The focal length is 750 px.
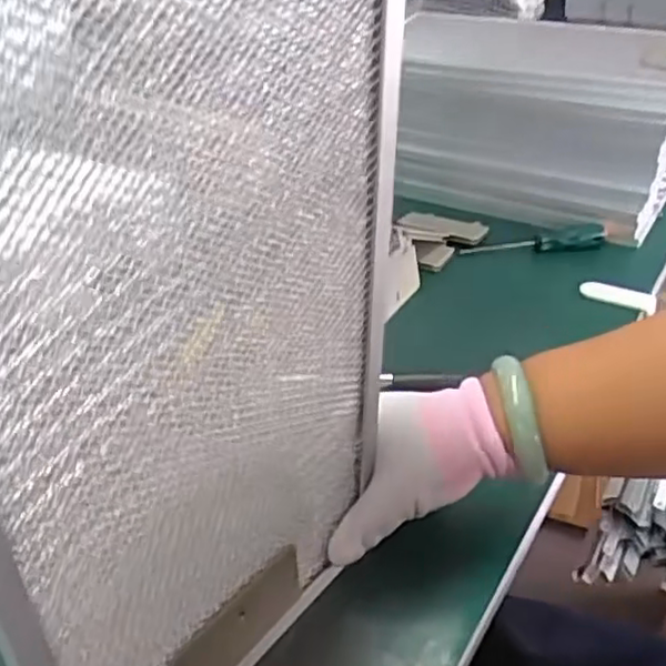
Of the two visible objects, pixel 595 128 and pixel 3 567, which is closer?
pixel 3 567

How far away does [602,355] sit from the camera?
390 mm

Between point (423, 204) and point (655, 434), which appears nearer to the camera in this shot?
point (655, 434)

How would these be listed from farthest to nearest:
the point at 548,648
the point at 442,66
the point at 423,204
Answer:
1. the point at 423,204
2. the point at 442,66
3. the point at 548,648

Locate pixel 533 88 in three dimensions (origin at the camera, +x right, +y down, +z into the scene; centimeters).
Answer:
(18.4, -22.5, 70.4)

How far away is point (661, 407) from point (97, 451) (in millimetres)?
296

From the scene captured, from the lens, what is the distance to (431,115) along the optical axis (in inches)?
30.11

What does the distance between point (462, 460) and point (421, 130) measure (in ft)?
1.53

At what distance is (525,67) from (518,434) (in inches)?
17.04

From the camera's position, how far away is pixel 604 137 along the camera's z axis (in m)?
0.70

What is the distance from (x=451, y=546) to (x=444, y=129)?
18.30 inches

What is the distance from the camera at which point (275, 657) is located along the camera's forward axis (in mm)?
375

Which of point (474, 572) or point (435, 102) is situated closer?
point (474, 572)

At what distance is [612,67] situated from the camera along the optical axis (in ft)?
2.32

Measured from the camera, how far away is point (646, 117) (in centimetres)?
67.6

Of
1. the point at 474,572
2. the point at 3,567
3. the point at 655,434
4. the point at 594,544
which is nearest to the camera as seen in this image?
the point at 3,567

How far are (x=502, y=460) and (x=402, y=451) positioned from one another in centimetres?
5.3

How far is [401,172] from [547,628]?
0.49 metres

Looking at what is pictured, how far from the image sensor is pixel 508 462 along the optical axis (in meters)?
0.40

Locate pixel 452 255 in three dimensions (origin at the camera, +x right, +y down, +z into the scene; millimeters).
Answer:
(112, -72, 713)

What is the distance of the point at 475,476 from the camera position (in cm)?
40.4

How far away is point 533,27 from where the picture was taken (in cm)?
80.4

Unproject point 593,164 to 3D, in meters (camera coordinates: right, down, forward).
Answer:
(0.244, -0.158, 0.718)
